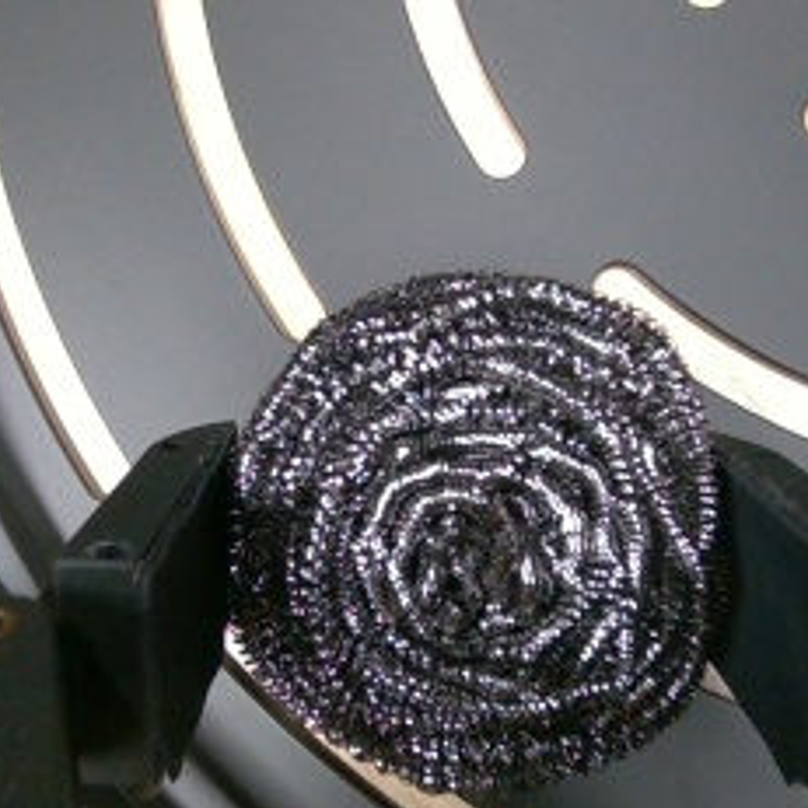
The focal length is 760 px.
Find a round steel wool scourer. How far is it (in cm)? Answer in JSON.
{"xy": [477, 610], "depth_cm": 6.5}
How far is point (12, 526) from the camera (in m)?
0.124
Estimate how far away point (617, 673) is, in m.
0.067
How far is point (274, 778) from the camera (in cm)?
12.0
